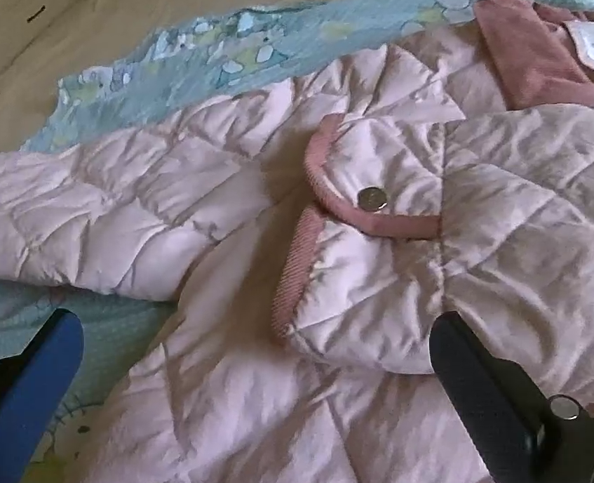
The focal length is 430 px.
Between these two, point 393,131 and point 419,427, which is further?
point 393,131

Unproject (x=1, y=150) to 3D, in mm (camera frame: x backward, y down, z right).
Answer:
(-549, -133, -464)

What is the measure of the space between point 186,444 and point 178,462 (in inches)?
0.40

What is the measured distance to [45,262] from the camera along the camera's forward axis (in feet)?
0.904

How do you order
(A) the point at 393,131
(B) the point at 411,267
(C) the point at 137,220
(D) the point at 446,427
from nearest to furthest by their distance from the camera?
(D) the point at 446,427
(B) the point at 411,267
(A) the point at 393,131
(C) the point at 137,220

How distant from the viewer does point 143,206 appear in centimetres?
28.1

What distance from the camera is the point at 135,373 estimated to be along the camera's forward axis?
0.723ft

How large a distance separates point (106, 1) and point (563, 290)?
3.491 ft

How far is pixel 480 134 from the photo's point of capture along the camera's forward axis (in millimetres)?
212

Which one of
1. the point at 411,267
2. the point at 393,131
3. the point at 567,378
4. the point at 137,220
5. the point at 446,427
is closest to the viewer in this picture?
the point at 567,378

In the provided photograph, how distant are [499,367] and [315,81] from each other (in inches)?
10.79

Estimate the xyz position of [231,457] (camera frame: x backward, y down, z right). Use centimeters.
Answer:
(-18.2, 10.2, -2.8)

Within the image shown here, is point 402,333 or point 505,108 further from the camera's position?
point 505,108

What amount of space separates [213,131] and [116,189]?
8.8 cm

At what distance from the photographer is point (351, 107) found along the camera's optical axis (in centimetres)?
28.1

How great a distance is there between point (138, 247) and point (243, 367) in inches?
4.23

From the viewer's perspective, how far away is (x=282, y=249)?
23.2 centimetres

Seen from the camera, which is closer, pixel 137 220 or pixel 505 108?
pixel 505 108

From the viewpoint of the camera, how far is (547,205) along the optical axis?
169 mm

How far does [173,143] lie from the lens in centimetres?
31.5

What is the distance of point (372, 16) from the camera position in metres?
0.377

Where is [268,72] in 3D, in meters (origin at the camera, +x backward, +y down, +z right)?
(-0.395, -0.163, -0.026)

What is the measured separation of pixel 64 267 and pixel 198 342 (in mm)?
126
